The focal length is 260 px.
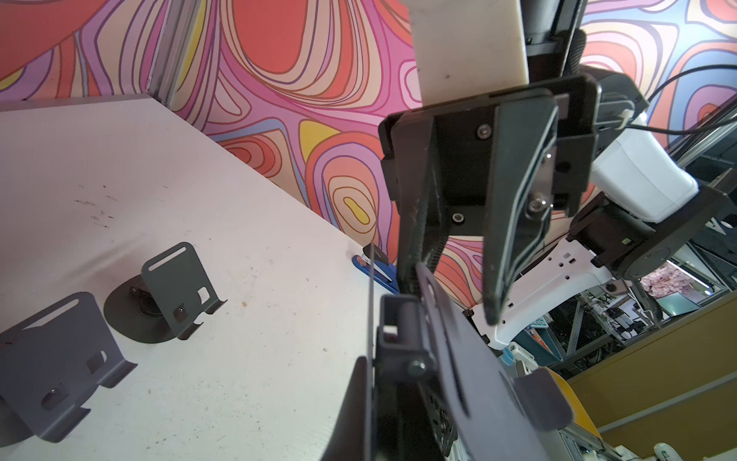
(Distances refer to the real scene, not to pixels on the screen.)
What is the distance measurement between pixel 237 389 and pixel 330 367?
0.132 metres

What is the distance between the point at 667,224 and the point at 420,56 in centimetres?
39.3

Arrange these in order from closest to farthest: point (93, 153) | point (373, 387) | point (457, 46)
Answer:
point (373, 387) → point (457, 46) → point (93, 153)

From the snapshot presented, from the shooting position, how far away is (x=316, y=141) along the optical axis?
62.8 cm

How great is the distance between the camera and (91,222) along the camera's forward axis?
0.312m

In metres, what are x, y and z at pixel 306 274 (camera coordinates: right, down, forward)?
(-0.119, 0.084, 0.483)

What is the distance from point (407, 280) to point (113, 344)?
0.889 ft

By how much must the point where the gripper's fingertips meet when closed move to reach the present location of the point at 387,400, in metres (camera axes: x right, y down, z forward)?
(0.005, -0.006, -0.025)

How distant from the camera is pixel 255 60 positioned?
0.562 meters

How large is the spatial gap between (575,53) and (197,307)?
380 mm

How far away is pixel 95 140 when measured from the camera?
391 millimetres

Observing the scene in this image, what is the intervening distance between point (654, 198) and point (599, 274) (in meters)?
0.109

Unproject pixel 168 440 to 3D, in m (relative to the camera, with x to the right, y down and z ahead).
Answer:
(-0.181, 0.181, 0.232)

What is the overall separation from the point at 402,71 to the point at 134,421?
24.85 inches

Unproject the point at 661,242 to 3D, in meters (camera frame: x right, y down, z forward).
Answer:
(0.356, 0.019, 0.313)

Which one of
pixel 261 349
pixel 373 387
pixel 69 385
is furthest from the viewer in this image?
pixel 261 349

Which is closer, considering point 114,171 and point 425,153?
point 425,153

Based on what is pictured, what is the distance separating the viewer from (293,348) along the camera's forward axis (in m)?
0.367

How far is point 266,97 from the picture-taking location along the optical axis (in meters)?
0.593

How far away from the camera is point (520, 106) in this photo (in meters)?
0.110

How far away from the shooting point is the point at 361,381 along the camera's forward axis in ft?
0.260

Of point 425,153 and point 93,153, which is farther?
point 93,153

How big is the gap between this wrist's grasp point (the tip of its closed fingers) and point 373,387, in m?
0.023

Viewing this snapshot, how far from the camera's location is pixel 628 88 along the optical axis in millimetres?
197

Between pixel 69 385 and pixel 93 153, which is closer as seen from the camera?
pixel 69 385

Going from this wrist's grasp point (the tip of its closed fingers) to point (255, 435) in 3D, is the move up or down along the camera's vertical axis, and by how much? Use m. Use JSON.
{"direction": "down", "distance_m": 0.157}

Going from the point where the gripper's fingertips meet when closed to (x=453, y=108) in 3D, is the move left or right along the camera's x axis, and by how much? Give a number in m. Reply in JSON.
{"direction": "right", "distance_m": 0.041}
